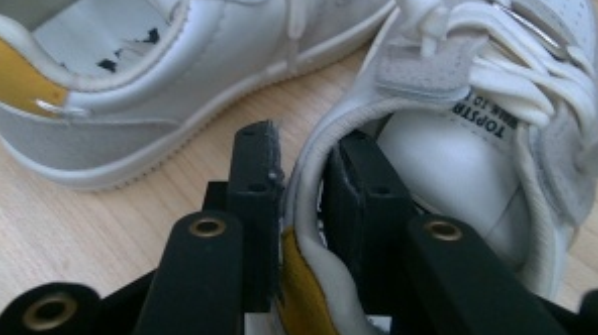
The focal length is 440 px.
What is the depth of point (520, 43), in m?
0.096
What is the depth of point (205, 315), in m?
0.054
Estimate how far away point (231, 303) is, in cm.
5.6
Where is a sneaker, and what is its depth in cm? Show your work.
Pixel: (473, 97)
Endpoints: (339, 101), (552, 290)
Size in the image = √((552 − 339)² + (290 − 101)²) = 285 px
Physical size ≈ 6.0 cm
Distance from the camera = focal length × physical size ÷ size in the image = 440 × 6.0 ÷ 285 = 9.3 cm
